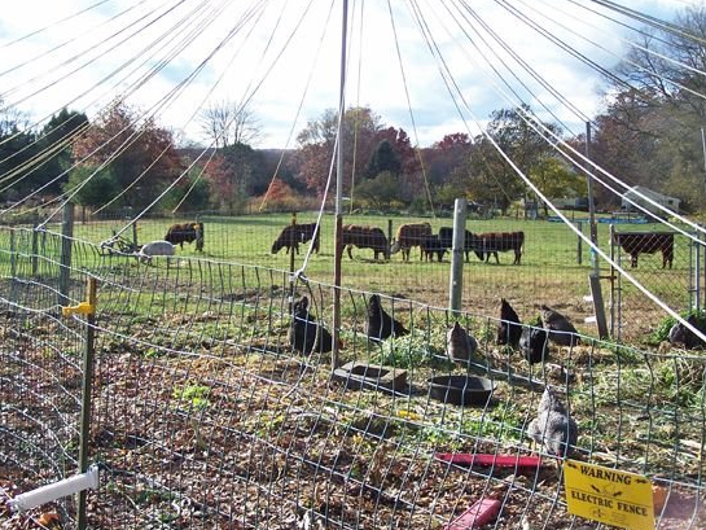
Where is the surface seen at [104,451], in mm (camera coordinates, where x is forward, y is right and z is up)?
(4076, -1410, -1058)

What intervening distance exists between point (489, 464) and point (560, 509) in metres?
0.54

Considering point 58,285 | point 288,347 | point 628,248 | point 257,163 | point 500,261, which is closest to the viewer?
point 58,285

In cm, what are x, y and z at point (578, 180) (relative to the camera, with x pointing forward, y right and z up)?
(2235, 694, 259)

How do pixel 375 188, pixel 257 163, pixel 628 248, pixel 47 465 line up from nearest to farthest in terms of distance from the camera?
pixel 47 465, pixel 628 248, pixel 375 188, pixel 257 163

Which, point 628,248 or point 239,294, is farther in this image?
point 628,248

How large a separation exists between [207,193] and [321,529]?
34.0 metres

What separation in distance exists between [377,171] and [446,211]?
13.6 ft

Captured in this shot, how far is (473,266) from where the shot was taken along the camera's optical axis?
19436 millimetres

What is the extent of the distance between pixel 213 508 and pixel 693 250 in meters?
7.09

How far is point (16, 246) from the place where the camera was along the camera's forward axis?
26.2 ft

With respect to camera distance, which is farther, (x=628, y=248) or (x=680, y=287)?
(x=628, y=248)

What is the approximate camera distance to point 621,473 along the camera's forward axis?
6.10 feet

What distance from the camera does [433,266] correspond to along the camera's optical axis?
1851 centimetres

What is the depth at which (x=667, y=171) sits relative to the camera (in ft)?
51.7

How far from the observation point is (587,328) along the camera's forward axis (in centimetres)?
947

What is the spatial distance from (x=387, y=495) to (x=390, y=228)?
53.9 ft

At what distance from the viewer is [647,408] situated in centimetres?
190

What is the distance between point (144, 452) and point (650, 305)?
9.14 metres

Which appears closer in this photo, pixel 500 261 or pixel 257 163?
pixel 500 261

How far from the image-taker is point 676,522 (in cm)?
346

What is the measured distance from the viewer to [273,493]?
379cm

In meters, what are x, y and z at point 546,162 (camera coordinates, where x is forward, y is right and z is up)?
(16.96, 4.51, 2.39)
